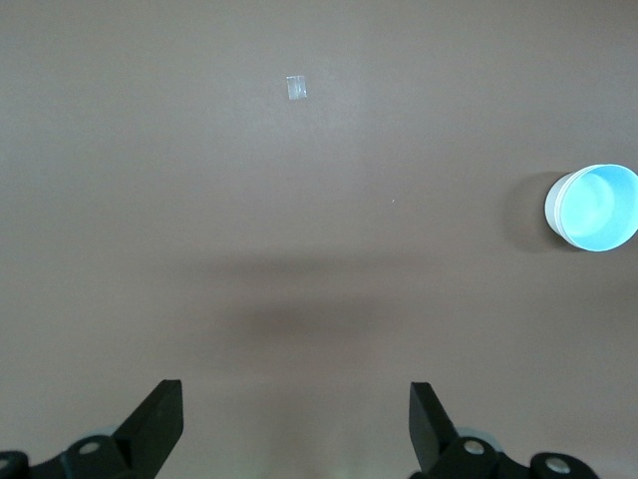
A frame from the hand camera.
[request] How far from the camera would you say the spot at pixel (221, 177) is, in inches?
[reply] 21.6 in.
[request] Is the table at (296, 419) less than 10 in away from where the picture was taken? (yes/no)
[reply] No.
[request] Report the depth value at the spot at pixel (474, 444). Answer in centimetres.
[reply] 10.4 cm.
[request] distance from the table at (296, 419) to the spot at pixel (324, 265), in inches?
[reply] 10.2 in.
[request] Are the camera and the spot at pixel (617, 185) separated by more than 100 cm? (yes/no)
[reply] No.
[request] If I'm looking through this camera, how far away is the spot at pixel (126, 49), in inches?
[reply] 20.0 in.
